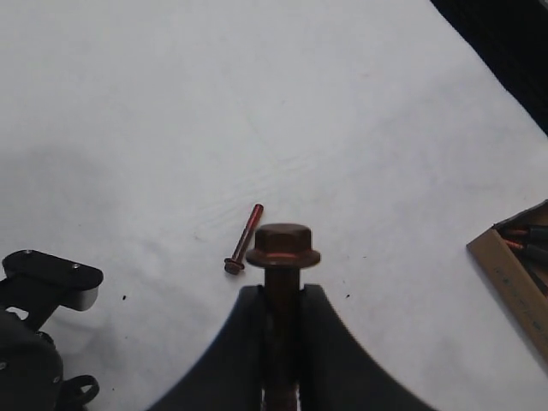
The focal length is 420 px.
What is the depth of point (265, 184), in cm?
43.7
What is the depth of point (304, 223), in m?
0.423
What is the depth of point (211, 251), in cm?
40.6
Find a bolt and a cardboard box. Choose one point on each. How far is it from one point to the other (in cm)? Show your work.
Bolt: pixel (233, 265), depth ≈ 38.9 cm
Cardboard box: pixel (522, 295), depth ≈ 37.5 cm
Offset in the image plane ≈ 26.0 cm
Depth offset = 38.9 − 37.5 = 1.4 cm
Distance = √(offset in the image plane² + depth offset²) = √(26.0² + 1.4²) = 26.0 cm
